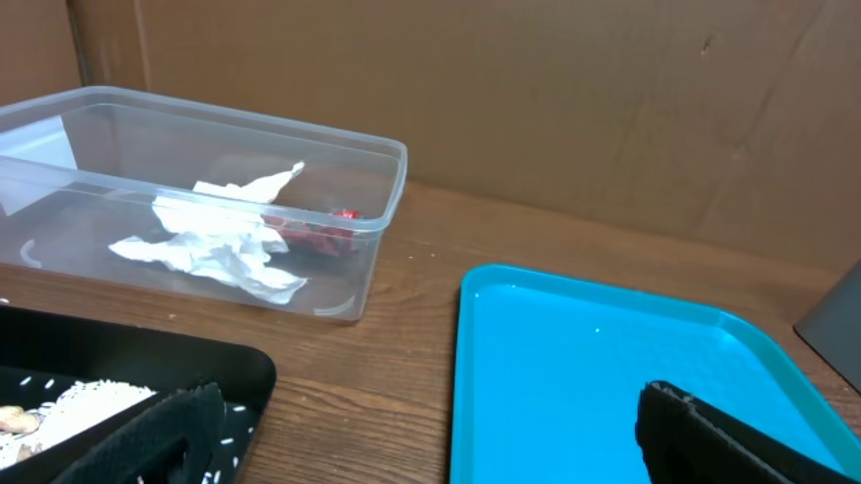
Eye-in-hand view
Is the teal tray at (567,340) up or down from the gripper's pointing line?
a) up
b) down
b)
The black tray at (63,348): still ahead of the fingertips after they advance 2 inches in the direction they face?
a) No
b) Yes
b)
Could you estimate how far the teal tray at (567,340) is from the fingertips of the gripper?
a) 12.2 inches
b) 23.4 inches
a)
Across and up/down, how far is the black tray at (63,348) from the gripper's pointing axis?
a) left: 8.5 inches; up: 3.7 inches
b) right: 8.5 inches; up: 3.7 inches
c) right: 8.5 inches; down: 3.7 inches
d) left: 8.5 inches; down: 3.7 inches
d)
